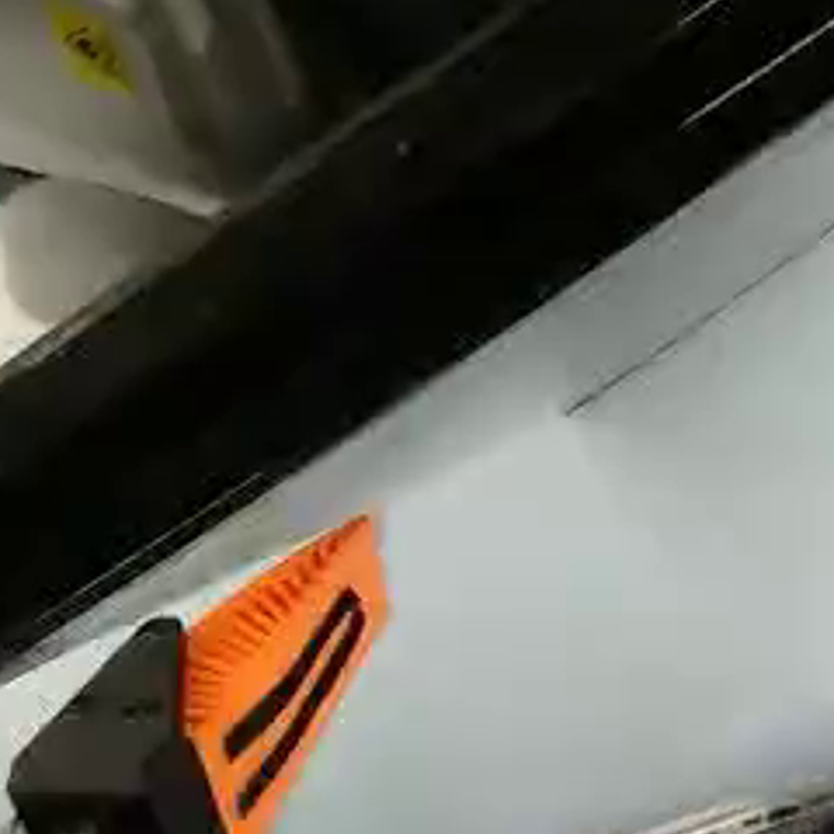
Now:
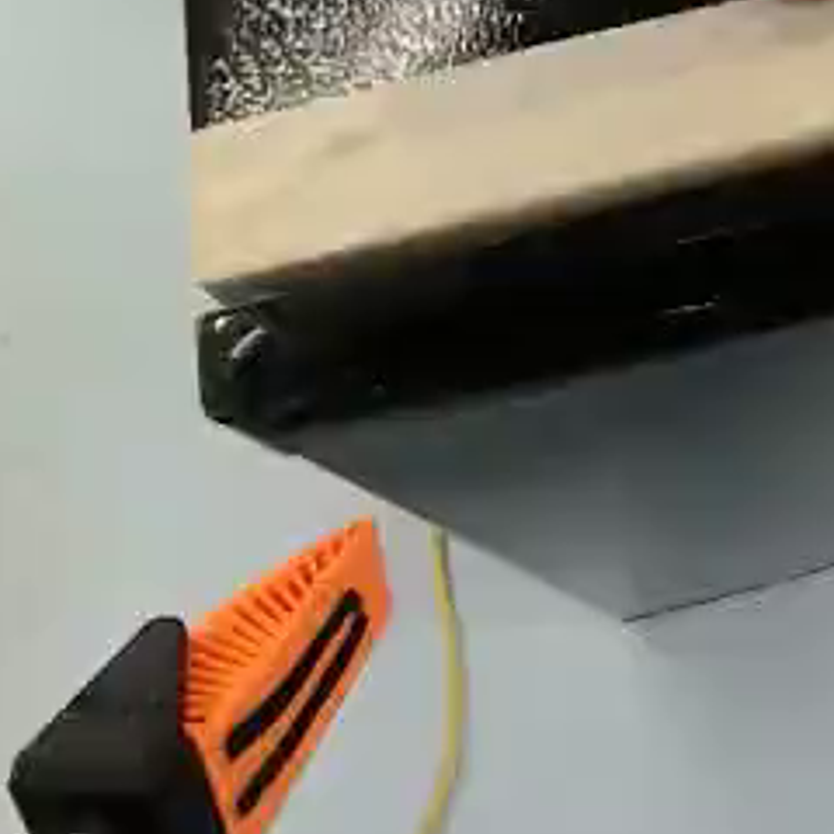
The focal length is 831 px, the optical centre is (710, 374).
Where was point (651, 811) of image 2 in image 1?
[569, 505]
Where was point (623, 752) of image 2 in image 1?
[534, 458]
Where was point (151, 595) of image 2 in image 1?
hidden
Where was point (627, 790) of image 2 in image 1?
[543, 491]
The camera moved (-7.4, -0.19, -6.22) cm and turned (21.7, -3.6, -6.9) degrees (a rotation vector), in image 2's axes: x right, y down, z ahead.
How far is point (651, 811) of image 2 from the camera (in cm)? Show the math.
Same point in image 1: (569, 505)
Lens distortion: small
Without the rotation = (569, 505) rotated by (-21.7, 3.6, 6.9) degrees = (569, 844)
Shift in x = 569 − 651 = -82 px
Pixels from centre = 569 − 710 = -141 px
Depth = (focal length × move right − pixels from centre × move ahead) ÷ shift = (831 × (-7.4) − (-141) × (-6.22)) ÷ (-82) = (-6149.4 − 877.02) ÷ (-82) = -7026.42 ÷ (-82) = 85.7 cm
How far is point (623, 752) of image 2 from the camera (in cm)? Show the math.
Same point in image 1: (534, 458)
Lens distortion: small
Without the rotation = (534, 458) rotated by (-21.7, 3.6, 6.9) degrees = (541, 780)
Shift in x = 541 − 623 = -82 px
Pixels from centre = 541 − 710 = -169 px
Depth = (focal length × move right − pixels from centre × move ahead) ÷ shift = (831 × (-7.4) − (-169) × (-6.22)) ÷ (-82) = (-6149.4 − 1051.18) ÷ (-82) = -7200.58 ÷ (-82) = 87.8 cm
